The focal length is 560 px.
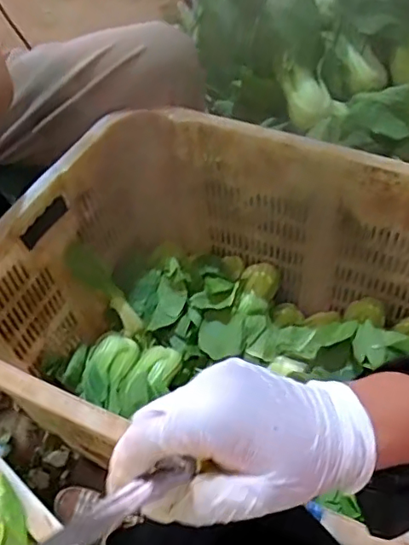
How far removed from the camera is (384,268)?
850 millimetres

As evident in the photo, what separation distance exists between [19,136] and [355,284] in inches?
21.98

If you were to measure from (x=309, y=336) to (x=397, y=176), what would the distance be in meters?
0.283

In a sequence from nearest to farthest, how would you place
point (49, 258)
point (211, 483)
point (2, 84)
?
point (211, 483)
point (2, 84)
point (49, 258)

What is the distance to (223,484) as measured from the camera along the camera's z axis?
0.244m

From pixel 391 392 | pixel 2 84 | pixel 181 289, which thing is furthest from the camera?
pixel 181 289

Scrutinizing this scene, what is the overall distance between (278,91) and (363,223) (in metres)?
0.230

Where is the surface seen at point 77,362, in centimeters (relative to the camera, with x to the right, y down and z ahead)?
(-19.4, 14.2, 85.9)

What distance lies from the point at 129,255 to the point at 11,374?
0.492 meters

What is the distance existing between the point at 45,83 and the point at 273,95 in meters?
0.322

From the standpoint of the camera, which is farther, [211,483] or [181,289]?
[181,289]

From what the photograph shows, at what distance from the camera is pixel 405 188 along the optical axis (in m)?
0.735

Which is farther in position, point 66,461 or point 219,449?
point 66,461

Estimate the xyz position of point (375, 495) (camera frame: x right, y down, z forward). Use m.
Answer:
(0.102, 0.133, 0.313)

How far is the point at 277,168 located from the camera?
825 millimetres

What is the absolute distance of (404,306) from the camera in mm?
875

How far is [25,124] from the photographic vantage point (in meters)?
0.856

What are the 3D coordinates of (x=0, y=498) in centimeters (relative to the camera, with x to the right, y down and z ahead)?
(-17.6, 19.6, 46.7)

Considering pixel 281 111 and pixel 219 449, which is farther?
pixel 281 111

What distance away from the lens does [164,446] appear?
9.44 inches

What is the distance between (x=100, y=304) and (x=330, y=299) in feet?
1.259

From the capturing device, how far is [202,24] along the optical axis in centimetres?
105.0

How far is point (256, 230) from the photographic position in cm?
94.1
